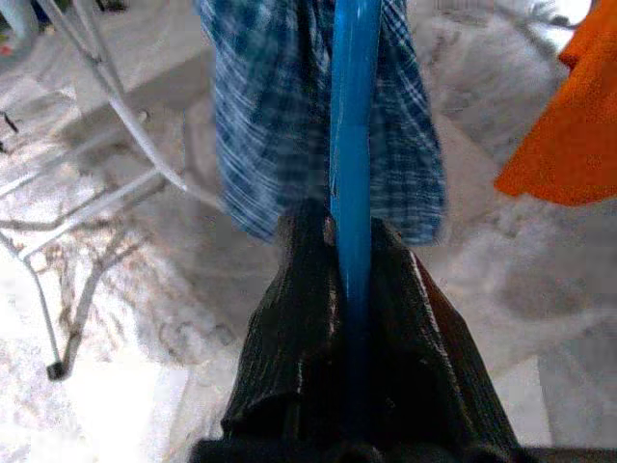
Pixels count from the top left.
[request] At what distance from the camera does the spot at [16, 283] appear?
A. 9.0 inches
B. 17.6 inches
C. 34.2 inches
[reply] C
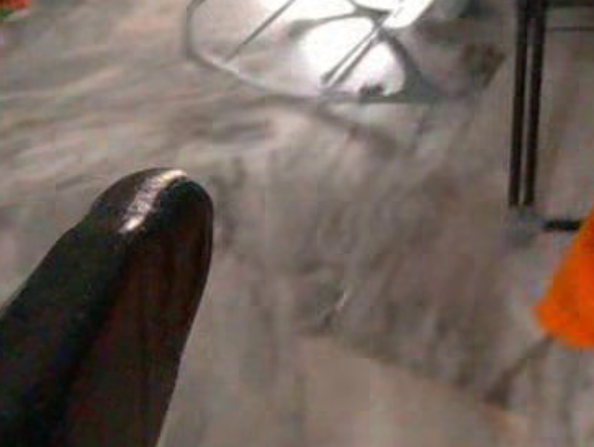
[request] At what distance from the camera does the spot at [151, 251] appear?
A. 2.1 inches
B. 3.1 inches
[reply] B
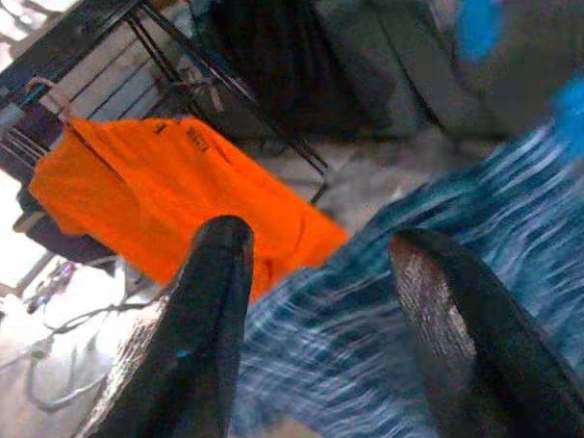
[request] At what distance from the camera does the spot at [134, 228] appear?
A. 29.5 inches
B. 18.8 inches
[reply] A
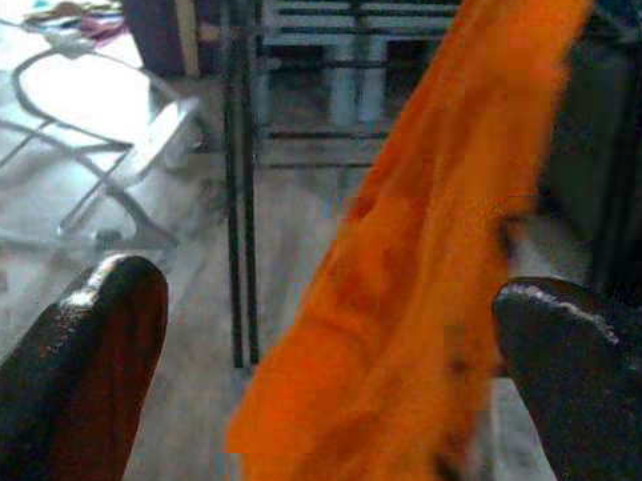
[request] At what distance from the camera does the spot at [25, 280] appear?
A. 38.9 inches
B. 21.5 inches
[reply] A
